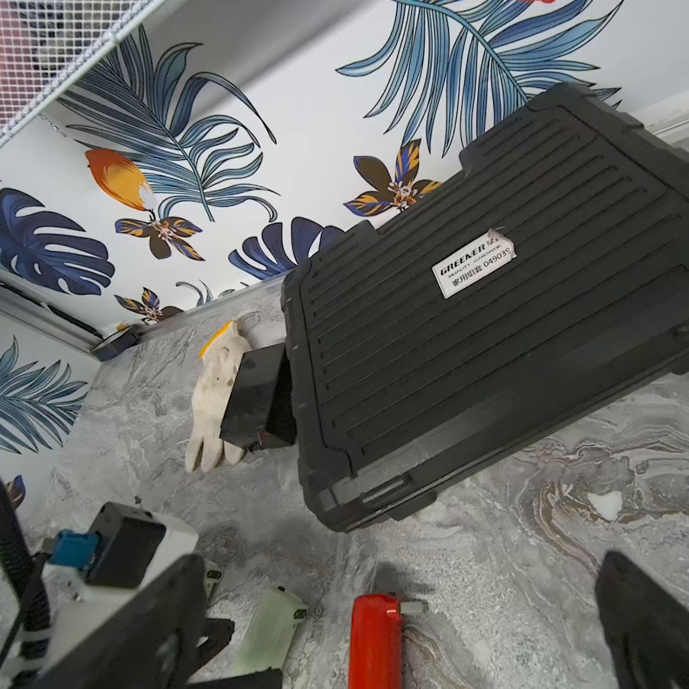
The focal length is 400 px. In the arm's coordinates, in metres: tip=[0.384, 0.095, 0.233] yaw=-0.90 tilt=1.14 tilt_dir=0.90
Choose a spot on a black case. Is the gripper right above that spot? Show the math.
Black case: at (657, 259)
Spot straight below the gripper: (558, 627)
Gap right in the image ≈ 0.114 m
Gap up in the image ≈ 0.183 m
Image right, in the arm's axes = (cos(yaw), sin(yaw)) = (cos(-0.90), sin(-0.90)) = (0.622, -0.783)
Image up, in the arm's axes = (-sin(yaw), cos(yaw)) = (0.783, 0.622)
Move = gap right × image right + gap up × image up = 0.114 × (0.622, -0.783) + 0.183 × (0.783, 0.622) = (0.214, 0.025) m
New position = tip + move = (0.384, 0.095) + (0.214, 0.025) = (0.598, 0.120) m
Length of the move = √(0.214² + 0.025²) = 0.215 m
Lined up (within 0.02 m)? 0.215 ≥ 0.02, so no
